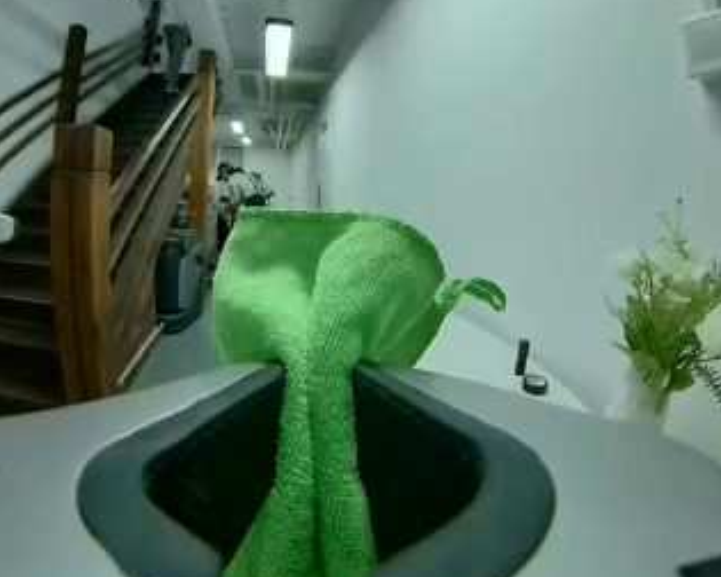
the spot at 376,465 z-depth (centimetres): 10.1
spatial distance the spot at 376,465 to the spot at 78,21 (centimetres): 419.7
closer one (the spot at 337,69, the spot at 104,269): spot at 104,269
